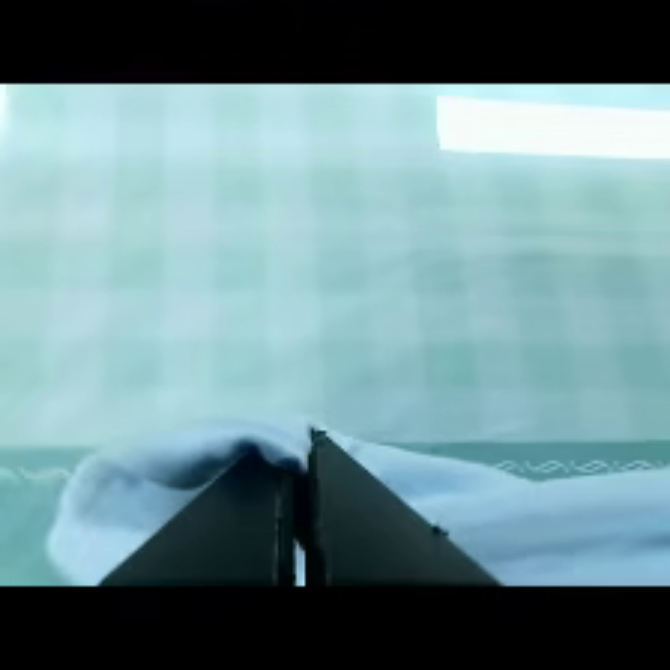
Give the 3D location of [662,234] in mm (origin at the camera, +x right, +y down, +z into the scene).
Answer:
(298, -95, 610)

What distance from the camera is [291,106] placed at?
0.605 m

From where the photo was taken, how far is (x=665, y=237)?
0.609 metres

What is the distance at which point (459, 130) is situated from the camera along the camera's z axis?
24.33 inches

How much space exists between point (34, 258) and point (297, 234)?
0.199 m

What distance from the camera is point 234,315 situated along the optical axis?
540mm

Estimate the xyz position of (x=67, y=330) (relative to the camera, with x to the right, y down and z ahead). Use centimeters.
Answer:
(-17.7, -1.2, 51.9)

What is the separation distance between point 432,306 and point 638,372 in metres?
0.170

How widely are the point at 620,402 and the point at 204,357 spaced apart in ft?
1.046

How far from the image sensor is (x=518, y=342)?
0.560m

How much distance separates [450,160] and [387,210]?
3.01 inches

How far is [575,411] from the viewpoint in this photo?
546 millimetres

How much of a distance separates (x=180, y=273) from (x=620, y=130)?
0.408 m

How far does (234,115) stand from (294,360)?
0.218m

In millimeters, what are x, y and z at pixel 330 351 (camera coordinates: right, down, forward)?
(14, 4, 539)

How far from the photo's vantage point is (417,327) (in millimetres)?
554

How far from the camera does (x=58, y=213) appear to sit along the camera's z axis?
21.58 inches

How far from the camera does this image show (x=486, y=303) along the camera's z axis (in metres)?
0.568
